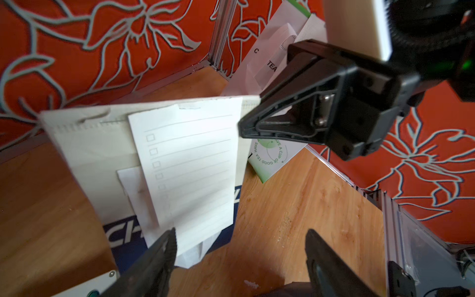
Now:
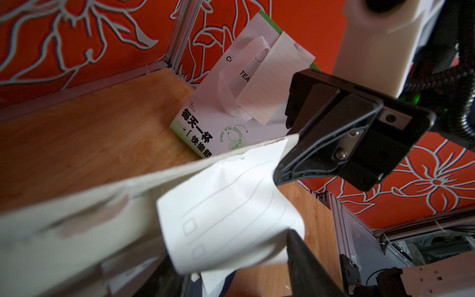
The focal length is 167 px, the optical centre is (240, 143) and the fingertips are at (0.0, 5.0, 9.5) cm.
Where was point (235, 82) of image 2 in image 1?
[262, 73]
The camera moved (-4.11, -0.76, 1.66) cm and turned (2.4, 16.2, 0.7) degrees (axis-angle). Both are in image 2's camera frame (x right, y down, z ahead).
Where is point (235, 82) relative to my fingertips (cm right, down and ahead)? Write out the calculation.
In image 1: (262, 73)
Lens distortion: small
Without the rotation = (262, 73) rotated by (-2.4, -16.2, -0.7) degrees = (214, 81)
Disparity in x = 214 - 235 = -21 px
Pixels from centre = 214 - 240 = -26 px
Depth = (focal length * move right - pixels from centre * move ahead) / disparity = (167 * (-4.11) - (-26) * 1.66) / (-21) = (-686.37 - (-43.16)) / (-21) = -643.21 / (-21) = 30.6 cm
Right of the camera ≈ -1.0 cm
Down from the camera ≈ -10.5 cm
From the fingertips = (right, down, depth) - fingertips = (-1.0, -10.5, 30.6) - (0.0, 5.0, 9.5) = (-1.0, -15.5, 21.1) cm
Would closing now pinch that exact spot? no
